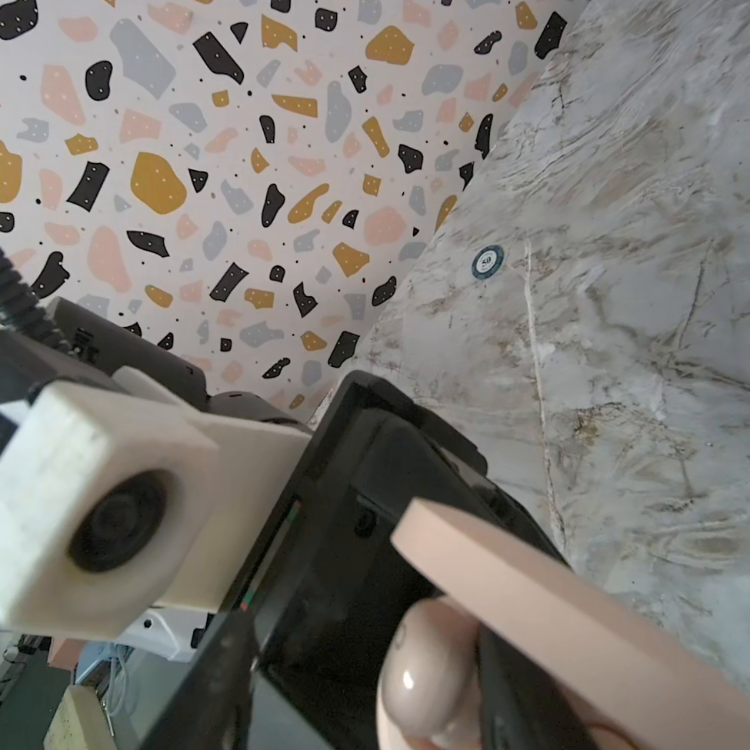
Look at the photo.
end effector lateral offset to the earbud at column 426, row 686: 1.2 cm right
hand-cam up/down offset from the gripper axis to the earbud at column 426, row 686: 0.9 cm down
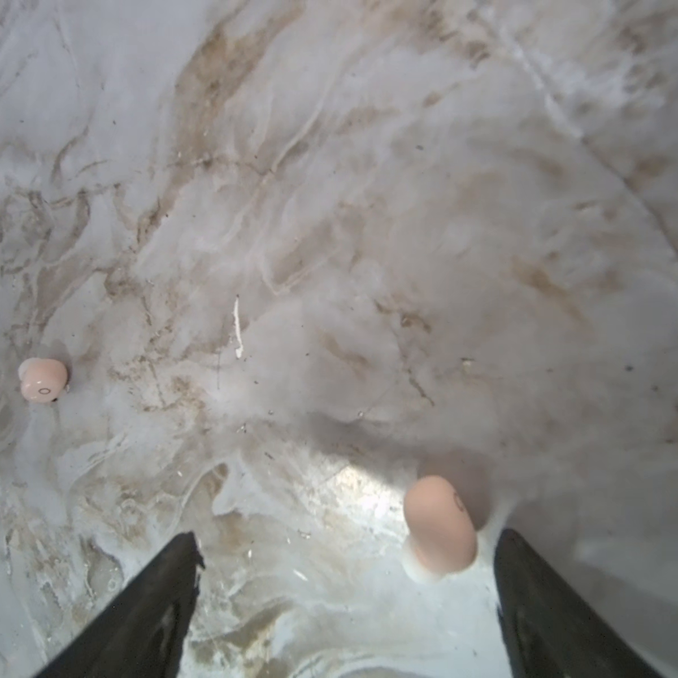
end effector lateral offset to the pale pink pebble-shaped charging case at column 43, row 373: 13.2 cm left
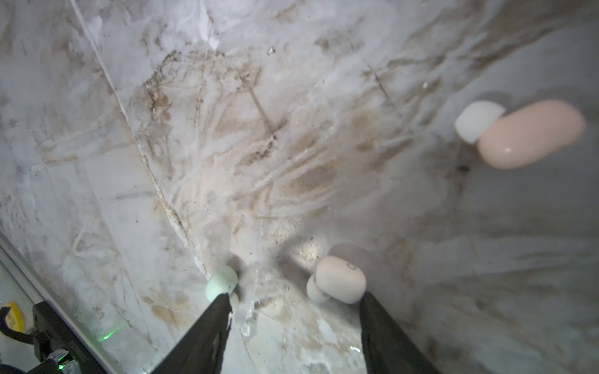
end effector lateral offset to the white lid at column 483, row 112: 5.9 cm right
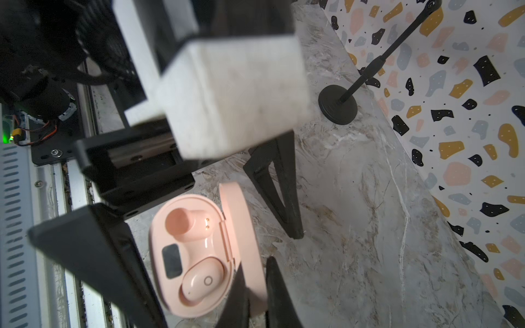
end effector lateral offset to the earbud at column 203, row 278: 2.6 cm left
